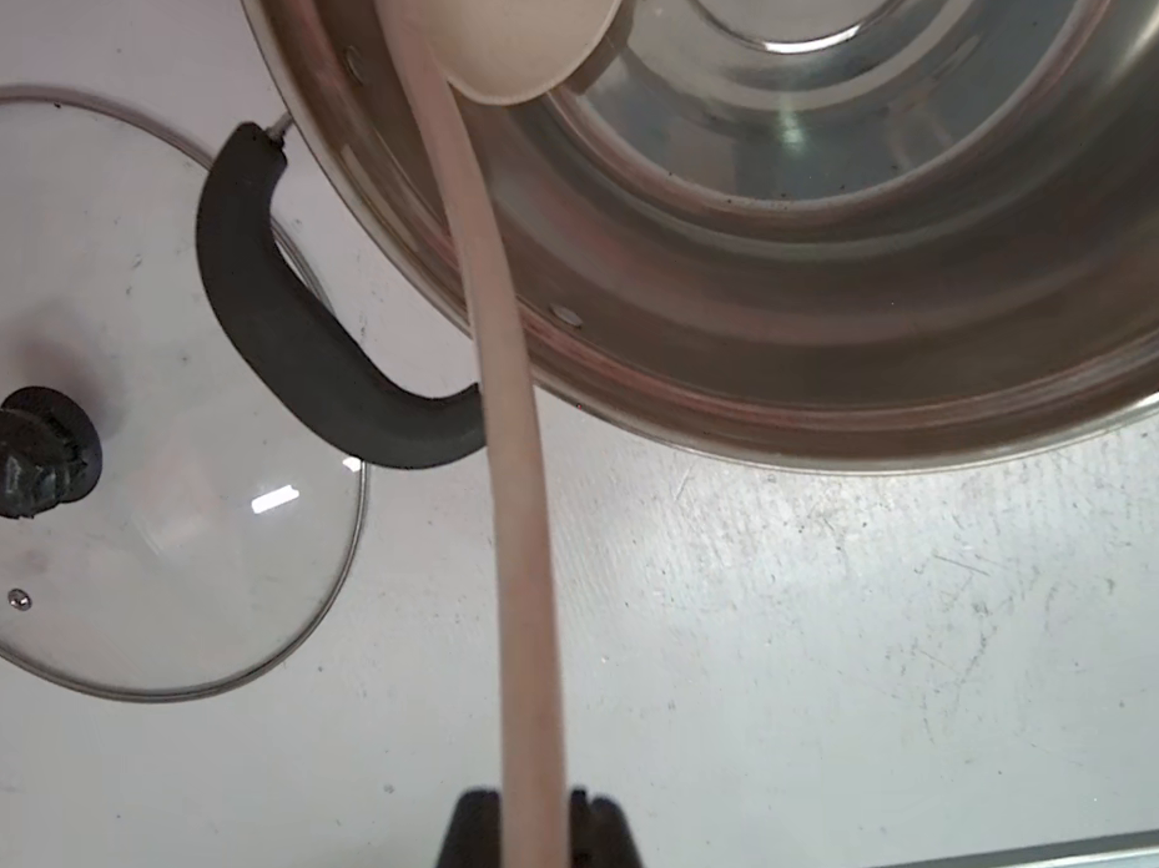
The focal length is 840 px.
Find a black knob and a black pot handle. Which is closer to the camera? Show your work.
Black knob: at (30, 450), depth: about 30.5 cm
Black pot handle: at (296, 346), depth: about 18.7 cm
Compare the depths: 18.7 < 30.5
Answer: black pot handle
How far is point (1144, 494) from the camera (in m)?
0.296
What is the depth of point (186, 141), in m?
0.312
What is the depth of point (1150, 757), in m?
0.321
